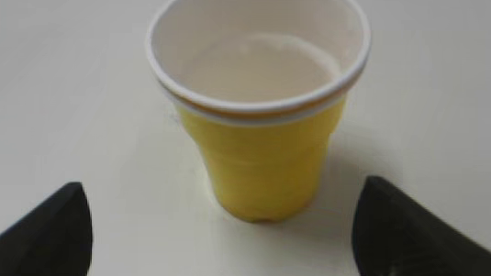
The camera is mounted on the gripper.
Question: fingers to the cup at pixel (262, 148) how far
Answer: Distance is 2.4 cm.

